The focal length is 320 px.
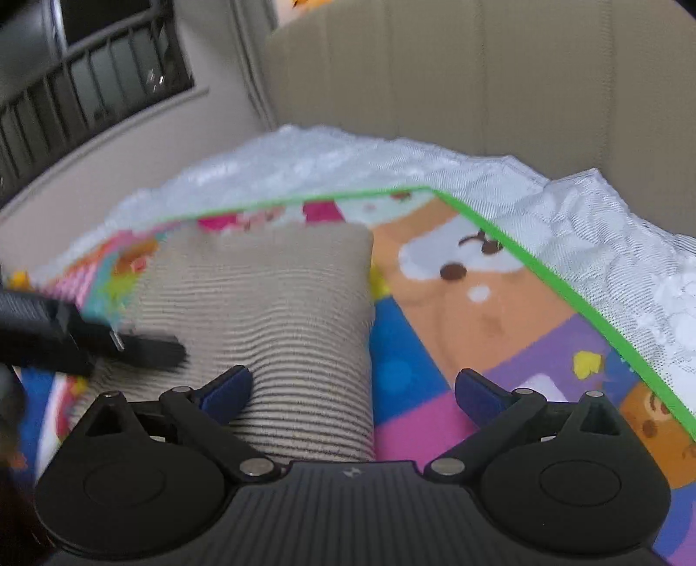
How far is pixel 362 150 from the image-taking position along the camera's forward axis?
1.762 feet

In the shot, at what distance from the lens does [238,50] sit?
125.4cm

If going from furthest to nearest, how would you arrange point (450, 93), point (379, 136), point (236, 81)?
point (236, 81), point (379, 136), point (450, 93)

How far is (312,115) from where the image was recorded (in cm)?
74.2

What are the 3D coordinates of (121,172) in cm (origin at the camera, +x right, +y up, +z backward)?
(-119.8, 63.5, -127.5)

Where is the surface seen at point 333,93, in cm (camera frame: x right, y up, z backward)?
(-4.5, 45.7, -63.6)

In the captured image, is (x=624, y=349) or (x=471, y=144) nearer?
(x=624, y=349)

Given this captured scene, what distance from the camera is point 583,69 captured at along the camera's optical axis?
237 millimetres

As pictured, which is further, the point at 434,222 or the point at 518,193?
the point at 518,193

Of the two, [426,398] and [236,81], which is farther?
[236,81]

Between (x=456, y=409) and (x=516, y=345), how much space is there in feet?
0.20

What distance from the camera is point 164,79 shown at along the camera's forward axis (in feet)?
4.09

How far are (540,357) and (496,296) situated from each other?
2.39 inches

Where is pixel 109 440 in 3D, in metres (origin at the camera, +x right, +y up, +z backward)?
(-0.056, -0.033, -0.053)

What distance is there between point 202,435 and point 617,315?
0.26 meters

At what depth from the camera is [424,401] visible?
0.600 ft

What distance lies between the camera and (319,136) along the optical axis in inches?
26.94

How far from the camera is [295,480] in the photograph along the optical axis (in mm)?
54

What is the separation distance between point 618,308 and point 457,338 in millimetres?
137

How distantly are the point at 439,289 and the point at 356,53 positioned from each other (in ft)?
1.80

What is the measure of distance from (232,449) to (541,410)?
3.20 inches

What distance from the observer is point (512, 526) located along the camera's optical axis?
0.127 feet

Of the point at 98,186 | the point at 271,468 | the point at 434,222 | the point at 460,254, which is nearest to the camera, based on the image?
the point at 271,468
